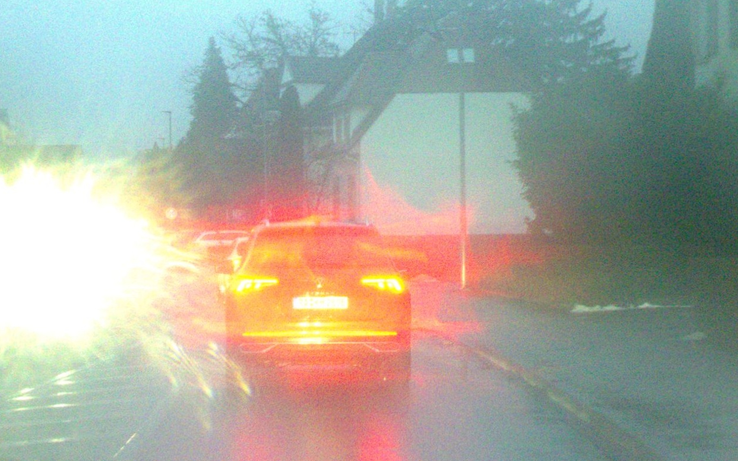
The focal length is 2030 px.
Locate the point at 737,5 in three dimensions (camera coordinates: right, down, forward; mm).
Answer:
(7470, -4548, 41162)

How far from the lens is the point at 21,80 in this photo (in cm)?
1203

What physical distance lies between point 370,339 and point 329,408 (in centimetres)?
73

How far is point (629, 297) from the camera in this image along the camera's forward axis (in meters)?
34.7

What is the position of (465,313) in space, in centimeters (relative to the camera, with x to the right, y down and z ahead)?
(89, 77, 1884)

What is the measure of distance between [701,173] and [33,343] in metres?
23.0

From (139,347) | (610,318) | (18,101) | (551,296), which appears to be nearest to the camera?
(18,101)

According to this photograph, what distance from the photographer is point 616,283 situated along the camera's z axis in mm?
34191

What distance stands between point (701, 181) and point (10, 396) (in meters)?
23.0

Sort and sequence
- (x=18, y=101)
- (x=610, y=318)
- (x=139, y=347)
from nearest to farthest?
(x=18, y=101)
(x=139, y=347)
(x=610, y=318)

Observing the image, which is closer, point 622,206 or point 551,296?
point 622,206

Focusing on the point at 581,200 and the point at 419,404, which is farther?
the point at 581,200

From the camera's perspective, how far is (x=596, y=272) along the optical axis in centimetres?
3396

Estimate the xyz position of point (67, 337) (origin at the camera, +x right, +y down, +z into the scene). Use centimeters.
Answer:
(-176, 62, 1196)

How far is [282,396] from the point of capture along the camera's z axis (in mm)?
18615

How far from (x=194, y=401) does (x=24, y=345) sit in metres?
6.46

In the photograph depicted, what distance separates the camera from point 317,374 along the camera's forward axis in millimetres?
18685

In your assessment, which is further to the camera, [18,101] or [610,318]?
[610,318]

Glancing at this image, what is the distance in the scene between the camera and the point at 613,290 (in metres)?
34.1

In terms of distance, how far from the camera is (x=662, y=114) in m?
34.0

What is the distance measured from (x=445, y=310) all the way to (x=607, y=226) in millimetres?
17297

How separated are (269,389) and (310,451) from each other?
2.22 feet

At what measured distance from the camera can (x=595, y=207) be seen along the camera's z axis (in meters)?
35.3
